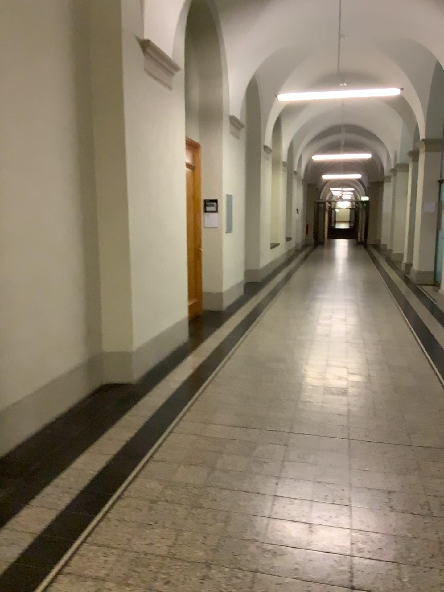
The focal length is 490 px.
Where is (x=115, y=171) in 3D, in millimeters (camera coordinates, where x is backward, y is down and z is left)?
(-4188, -1002, 893)

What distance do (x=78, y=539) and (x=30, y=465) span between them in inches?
31.6

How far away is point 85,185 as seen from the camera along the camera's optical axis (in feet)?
13.4

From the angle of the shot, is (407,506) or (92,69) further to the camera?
(92,69)

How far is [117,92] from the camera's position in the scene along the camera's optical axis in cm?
408

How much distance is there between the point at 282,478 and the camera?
112 inches

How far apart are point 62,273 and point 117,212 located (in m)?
0.80

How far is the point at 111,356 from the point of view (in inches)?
174

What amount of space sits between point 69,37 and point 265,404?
3.20 metres

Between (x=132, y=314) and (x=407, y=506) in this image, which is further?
(x=132, y=314)

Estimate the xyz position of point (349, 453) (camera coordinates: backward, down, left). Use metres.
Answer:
(-3.13, 1.04, -0.81)

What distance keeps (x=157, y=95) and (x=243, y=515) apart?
12.9 ft

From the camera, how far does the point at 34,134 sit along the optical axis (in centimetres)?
331

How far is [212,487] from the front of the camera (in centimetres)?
275

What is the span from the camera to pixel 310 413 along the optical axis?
12.3 ft

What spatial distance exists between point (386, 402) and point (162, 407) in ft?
5.85

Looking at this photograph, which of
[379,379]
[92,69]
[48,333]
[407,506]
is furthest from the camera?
[379,379]

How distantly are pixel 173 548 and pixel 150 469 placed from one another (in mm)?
718

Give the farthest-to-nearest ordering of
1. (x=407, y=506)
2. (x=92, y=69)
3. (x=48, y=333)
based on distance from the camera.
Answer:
(x=92, y=69) > (x=48, y=333) > (x=407, y=506)

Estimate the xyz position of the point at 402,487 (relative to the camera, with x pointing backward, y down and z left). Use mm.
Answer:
(-2738, 1099, -1004)

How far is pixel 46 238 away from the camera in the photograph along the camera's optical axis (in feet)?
11.5

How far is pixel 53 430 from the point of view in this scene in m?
3.47
